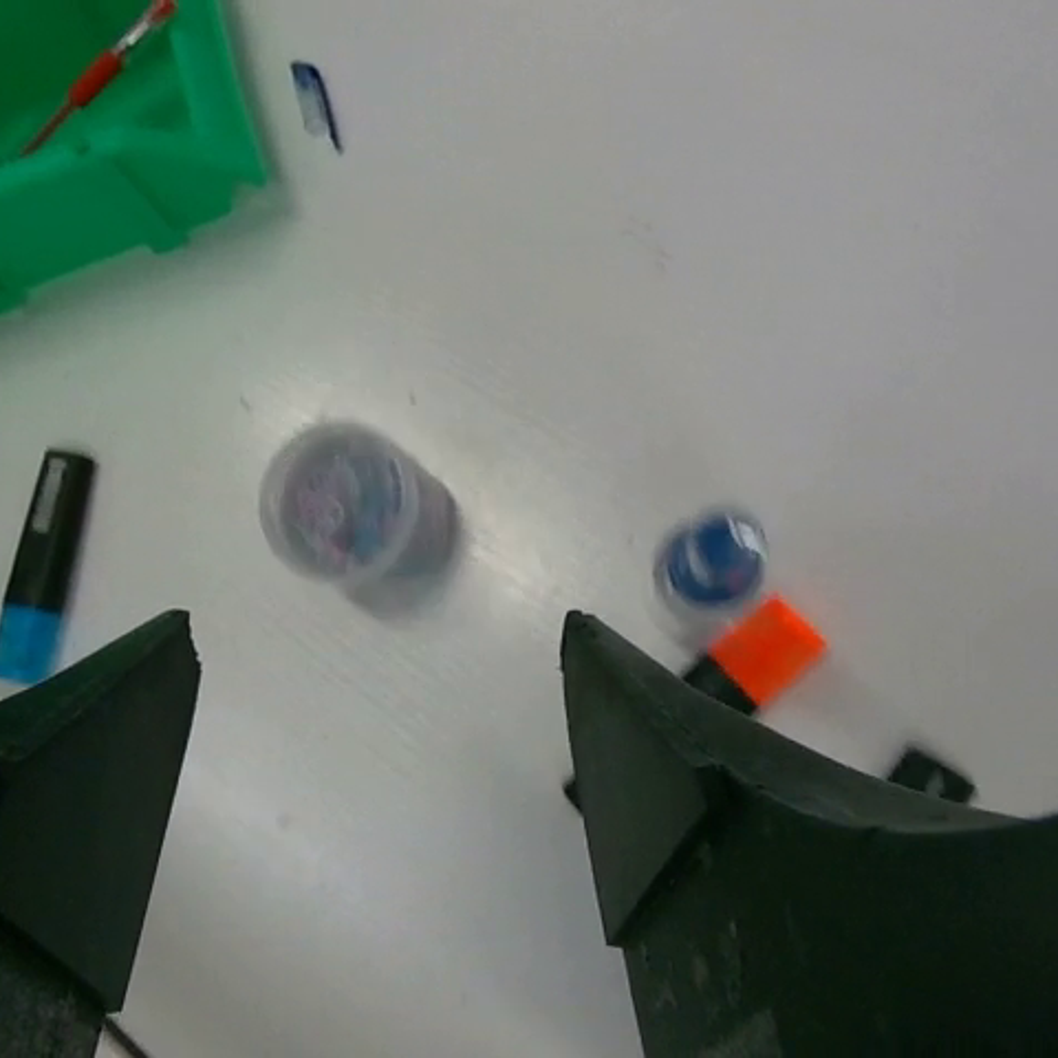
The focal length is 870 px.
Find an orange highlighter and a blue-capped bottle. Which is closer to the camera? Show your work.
Orange highlighter: at (765, 651), depth ≈ 29.8 cm
Blue-capped bottle: at (710, 558), depth ≈ 20.3 cm
Depths: 20.3 < 29.8
Closer: blue-capped bottle
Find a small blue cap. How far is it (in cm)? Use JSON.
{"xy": [316, 100], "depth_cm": 40.3}
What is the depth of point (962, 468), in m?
0.306
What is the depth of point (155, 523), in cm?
38.3
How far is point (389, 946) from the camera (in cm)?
32.4
